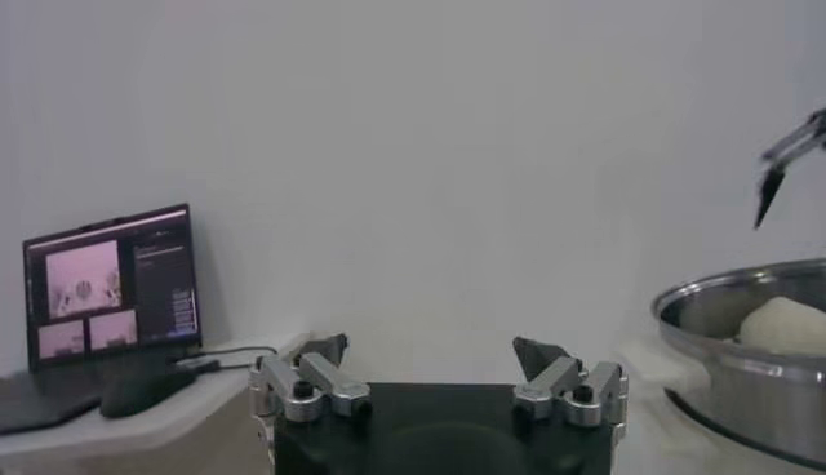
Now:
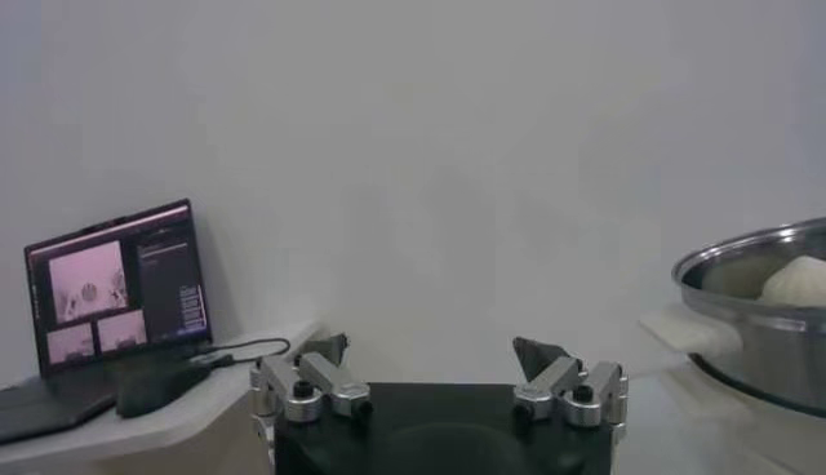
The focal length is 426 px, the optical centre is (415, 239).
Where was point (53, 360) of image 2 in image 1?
[43, 355]
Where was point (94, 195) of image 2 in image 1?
[96, 194]
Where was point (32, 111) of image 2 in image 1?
[42, 109]
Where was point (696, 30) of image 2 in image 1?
[689, 69]
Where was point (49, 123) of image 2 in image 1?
[57, 121]
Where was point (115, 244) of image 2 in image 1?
[113, 243]
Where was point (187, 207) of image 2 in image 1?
[186, 211]
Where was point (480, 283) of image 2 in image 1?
[469, 303]
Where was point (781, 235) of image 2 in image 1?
[758, 275]
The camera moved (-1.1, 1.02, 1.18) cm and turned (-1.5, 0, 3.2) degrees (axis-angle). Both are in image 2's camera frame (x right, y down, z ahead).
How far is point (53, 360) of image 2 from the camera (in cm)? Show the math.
In image 1: (43, 355)
Lens distortion: small
Corrected for the turn = (43, 355) rotated by (1.5, 0, -3.2) degrees = (52, 363)
Parallax in y = 363 − 360 = 3 px, too small to triangulate
Depth ≈ 75.1 cm
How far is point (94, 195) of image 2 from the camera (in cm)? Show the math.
In image 1: (96, 194)
Lens distortion: small
Corrected for the turn = (96, 194) rotated by (1.5, 0, -3.2) degrees = (93, 201)
Parallax in y = 201 − 195 = 6 px, too small to triangulate
Depth ≈ 76.8 cm
